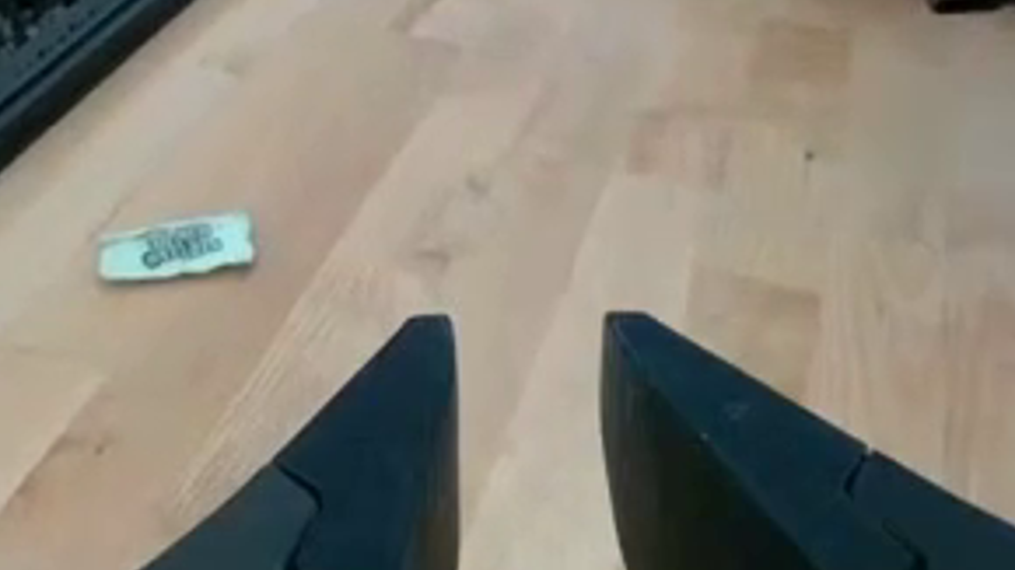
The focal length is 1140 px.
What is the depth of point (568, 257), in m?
0.457
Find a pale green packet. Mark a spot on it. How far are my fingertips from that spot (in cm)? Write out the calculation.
Where the fingertips would meet: pixel (520, 350), depth ≈ 11.0 cm
Pale green packet: pixel (183, 246), depth ≈ 45.7 cm
Ahead = object depth − fingertip depth = 45.7 − 11.0 = 34.7 cm
Right of the fingertips ≈ -10.3 cm
Down from the fingertips ≈ 1.9 cm
Straight-line distance = √(ahead² + right² + down²) = √(34.7² + (-10.3)² + 1.9²) = 36.2 cm
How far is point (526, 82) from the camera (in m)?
0.564
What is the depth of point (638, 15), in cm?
61.7
